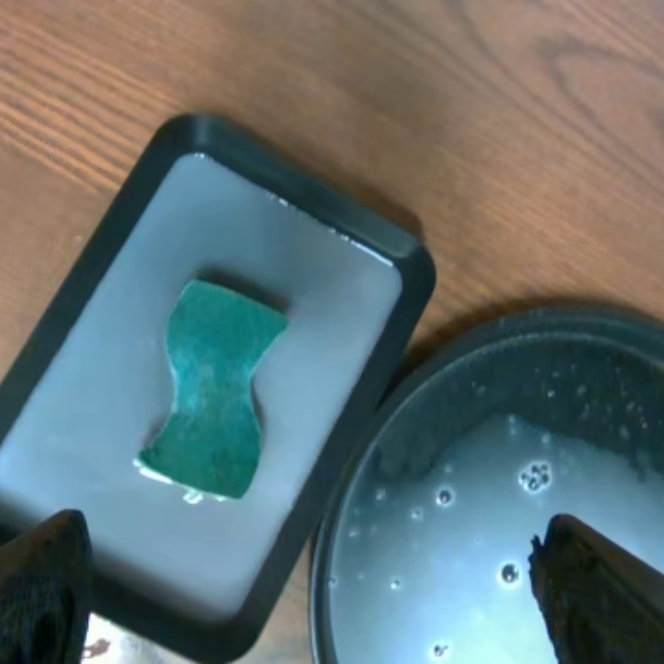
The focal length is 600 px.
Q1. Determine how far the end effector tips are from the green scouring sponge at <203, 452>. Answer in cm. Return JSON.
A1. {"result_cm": 25.6}

